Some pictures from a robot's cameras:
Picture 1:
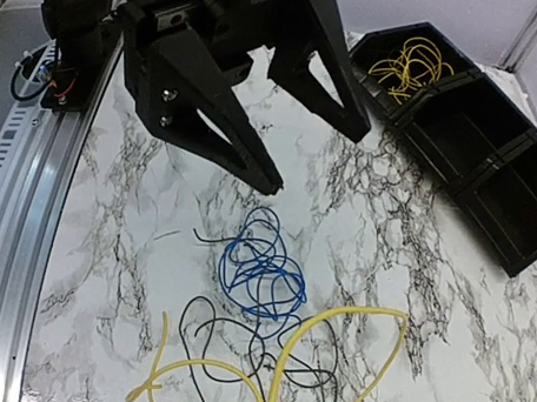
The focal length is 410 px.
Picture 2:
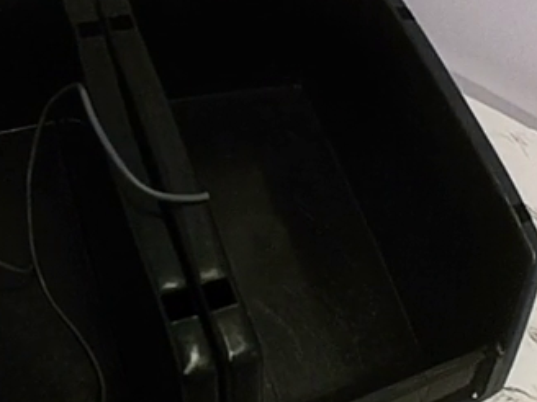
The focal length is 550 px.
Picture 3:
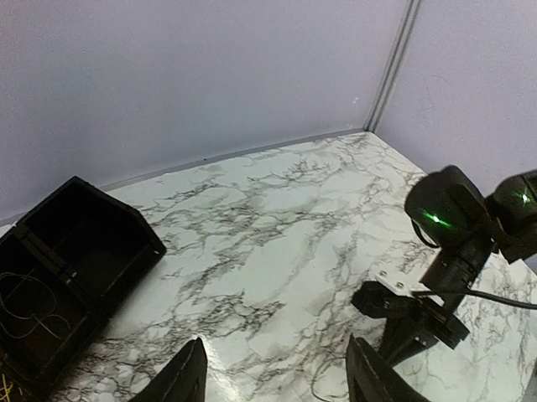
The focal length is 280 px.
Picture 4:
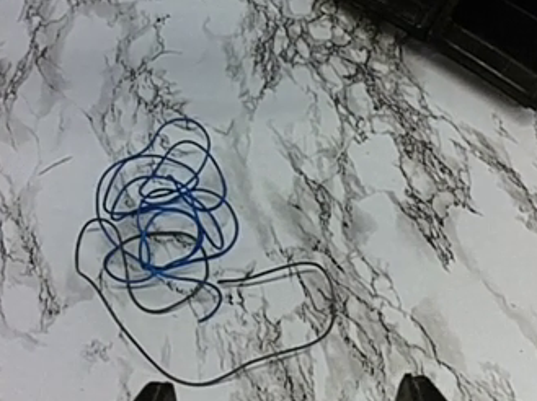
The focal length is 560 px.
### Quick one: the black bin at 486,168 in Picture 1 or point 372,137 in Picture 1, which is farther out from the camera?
Point 372,137 in Picture 1

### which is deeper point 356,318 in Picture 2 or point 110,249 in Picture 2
Point 356,318 in Picture 2

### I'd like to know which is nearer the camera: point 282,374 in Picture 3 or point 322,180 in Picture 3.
Point 282,374 in Picture 3

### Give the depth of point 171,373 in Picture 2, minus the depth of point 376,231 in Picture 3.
-36.6cm

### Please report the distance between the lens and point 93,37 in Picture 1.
47.4cm

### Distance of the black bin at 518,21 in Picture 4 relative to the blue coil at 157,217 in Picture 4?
43.3cm

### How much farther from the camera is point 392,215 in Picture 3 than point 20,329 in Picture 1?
19.8cm

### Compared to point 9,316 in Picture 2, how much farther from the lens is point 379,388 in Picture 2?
3.3cm

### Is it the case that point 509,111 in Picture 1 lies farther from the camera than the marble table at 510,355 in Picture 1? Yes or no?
Yes

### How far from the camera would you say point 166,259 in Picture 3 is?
37.4cm

